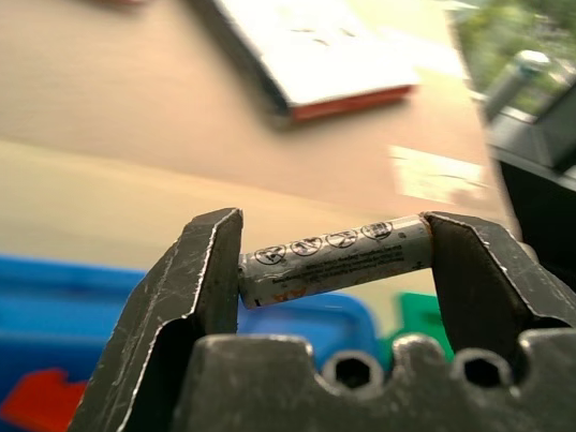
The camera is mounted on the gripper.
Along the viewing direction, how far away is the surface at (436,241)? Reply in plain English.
The camera sees the surface at (436,241) at a depth of 9.8 cm.
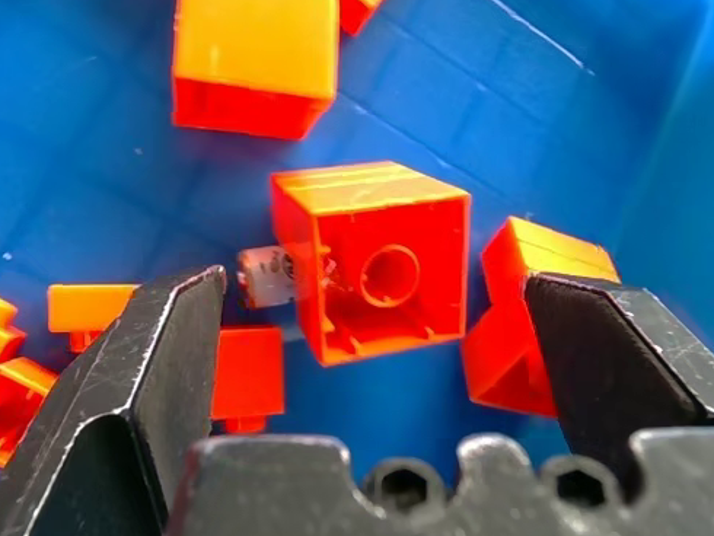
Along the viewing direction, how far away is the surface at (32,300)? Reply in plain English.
The camera sees the surface at (32,300) at a depth of 12.9 cm.
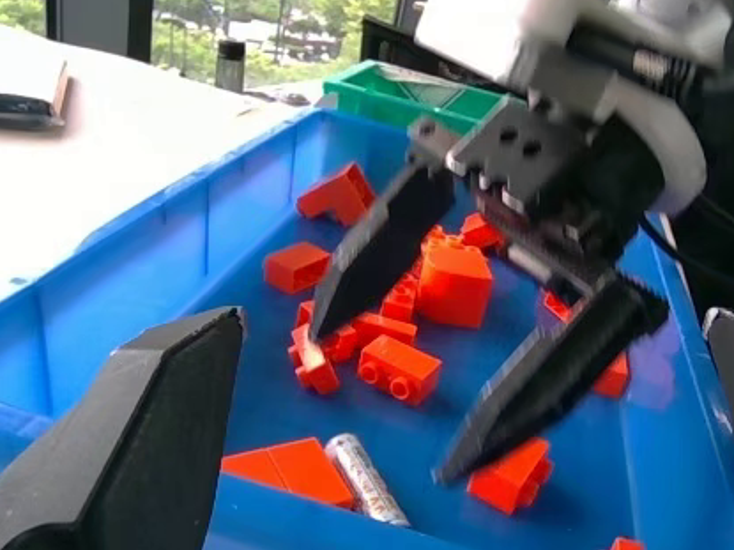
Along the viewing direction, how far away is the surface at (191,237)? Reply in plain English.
The camera sees the surface at (191,237) at a depth of 28.3 cm.
